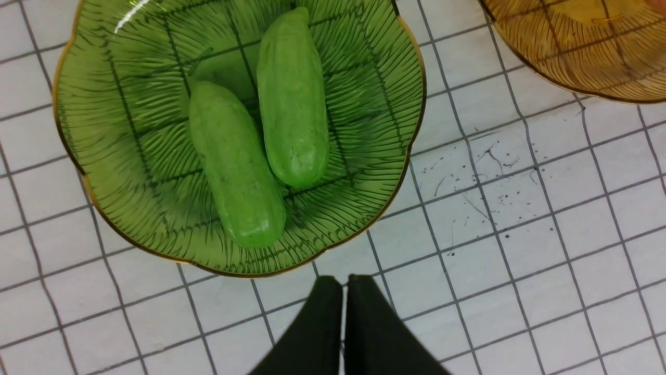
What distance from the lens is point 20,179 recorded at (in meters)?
0.347

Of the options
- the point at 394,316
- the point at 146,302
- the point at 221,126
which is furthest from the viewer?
the point at 146,302

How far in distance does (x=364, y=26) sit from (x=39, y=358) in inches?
13.52

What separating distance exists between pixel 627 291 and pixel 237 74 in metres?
0.348

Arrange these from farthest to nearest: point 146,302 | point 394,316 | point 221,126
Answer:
point 146,302 > point 221,126 > point 394,316

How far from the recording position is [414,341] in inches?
3.32

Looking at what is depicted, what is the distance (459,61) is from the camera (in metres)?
0.369

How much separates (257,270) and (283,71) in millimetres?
135

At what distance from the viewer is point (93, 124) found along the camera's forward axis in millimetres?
333

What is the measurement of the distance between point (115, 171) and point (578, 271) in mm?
355

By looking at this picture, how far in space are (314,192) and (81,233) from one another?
0.173 metres

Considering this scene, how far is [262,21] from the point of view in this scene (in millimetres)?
357

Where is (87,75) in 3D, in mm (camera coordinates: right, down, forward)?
(-173, -82, 329)

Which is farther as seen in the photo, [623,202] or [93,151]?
[623,202]

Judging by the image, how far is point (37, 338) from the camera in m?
0.345

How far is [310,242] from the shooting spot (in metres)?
0.336

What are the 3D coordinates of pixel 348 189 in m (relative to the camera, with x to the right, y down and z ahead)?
(0.010, -0.003, 0.353)

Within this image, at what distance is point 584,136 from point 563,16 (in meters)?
0.095

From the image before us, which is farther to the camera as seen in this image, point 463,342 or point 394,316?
point 463,342

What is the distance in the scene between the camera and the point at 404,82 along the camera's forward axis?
0.343 meters

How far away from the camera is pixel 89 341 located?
1.140 feet

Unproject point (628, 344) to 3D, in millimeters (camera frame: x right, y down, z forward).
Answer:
(231, 119, 372)

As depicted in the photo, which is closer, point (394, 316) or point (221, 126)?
point (394, 316)
